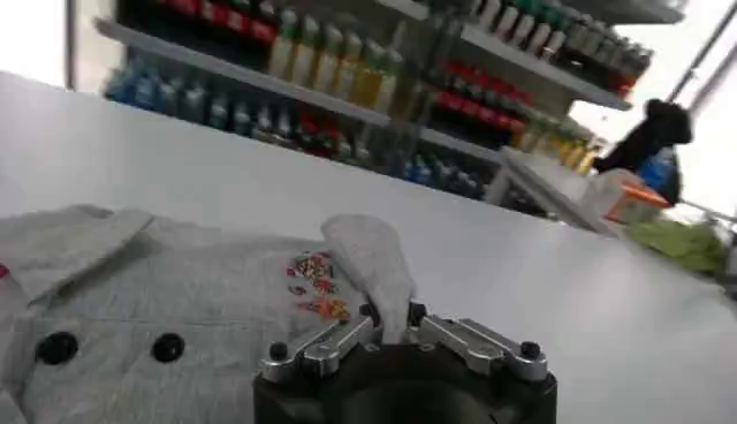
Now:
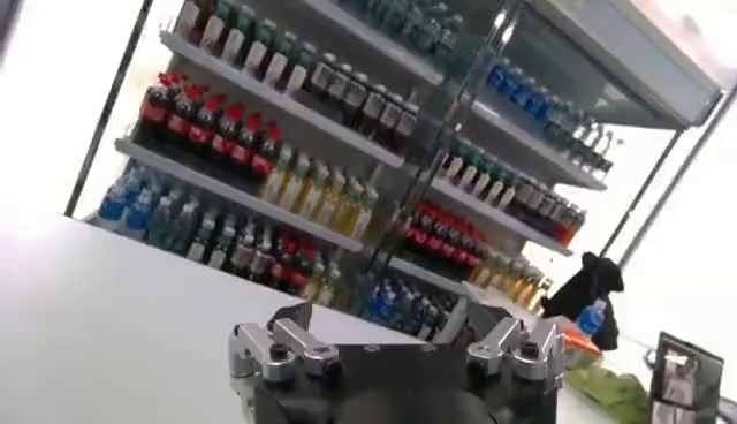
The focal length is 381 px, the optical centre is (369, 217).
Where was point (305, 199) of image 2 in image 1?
[319, 70]
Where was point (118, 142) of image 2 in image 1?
[98, 23]
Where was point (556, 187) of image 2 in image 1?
[616, 26]
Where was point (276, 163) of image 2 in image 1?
[280, 29]
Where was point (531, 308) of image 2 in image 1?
[581, 170]
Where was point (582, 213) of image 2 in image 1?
[647, 56]
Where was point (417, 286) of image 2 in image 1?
[452, 159]
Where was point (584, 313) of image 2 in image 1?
[646, 166]
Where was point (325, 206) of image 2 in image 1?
[342, 76]
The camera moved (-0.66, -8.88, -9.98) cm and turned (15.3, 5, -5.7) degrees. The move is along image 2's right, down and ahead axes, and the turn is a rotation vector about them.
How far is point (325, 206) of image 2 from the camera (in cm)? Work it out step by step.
In image 1: (342, 76)
Lens distortion: small
Corrected for the turn = (342, 76) rotated by (-15.3, -5, 5.7) degrees = (319, 179)
Shift in y = 179 - 206 = -27 px
Pixels from centre = 179 - 217 = -38 px
Depth = (focal length × move down - pixels from centre × move ahead) / shift = (381 × (-8.88) - (-38) × (-9.98)) / (-27) = (-3383.28 - 379.24) / (-27) = -3762.52 / (-27) = 139.4 cm
